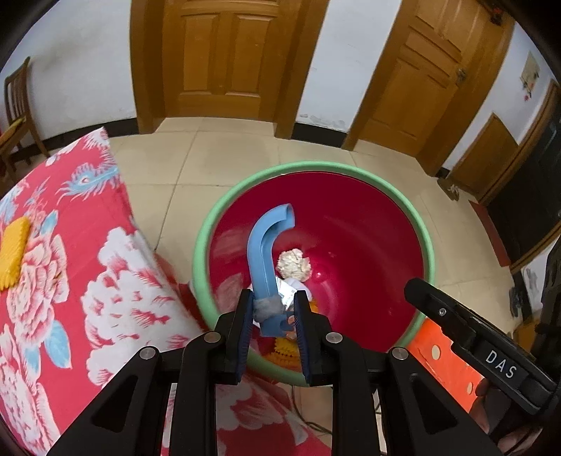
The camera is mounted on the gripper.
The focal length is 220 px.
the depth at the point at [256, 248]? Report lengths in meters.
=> approx. 0.117 m
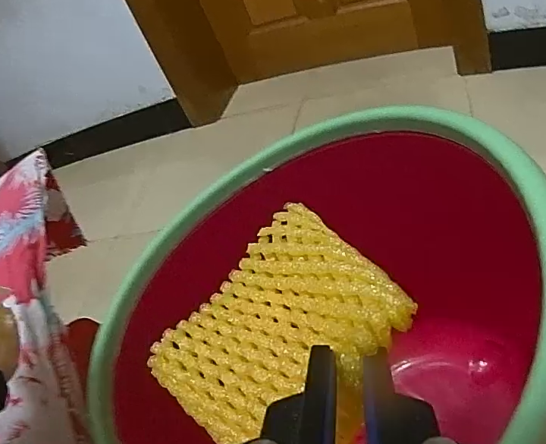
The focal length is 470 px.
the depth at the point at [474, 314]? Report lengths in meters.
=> approx. 0.349 m
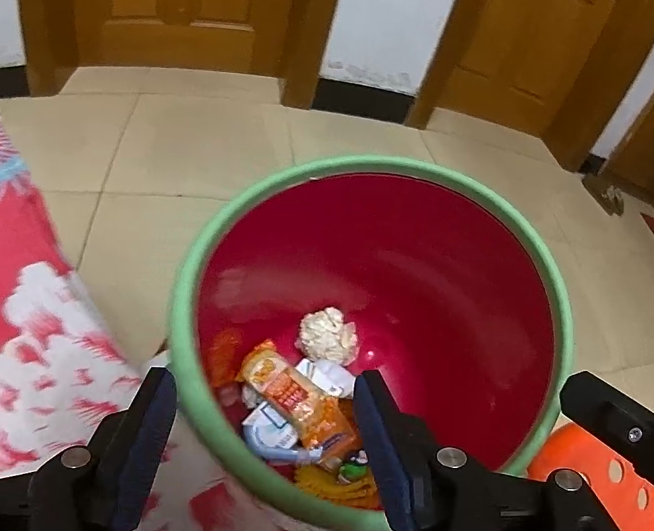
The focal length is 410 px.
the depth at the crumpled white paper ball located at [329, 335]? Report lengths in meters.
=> approx. 0.431 m
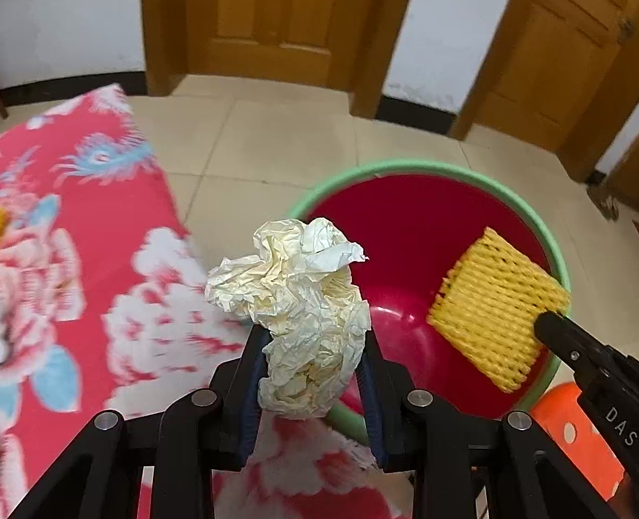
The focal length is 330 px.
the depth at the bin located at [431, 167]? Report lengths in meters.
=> approx. 0.287 m
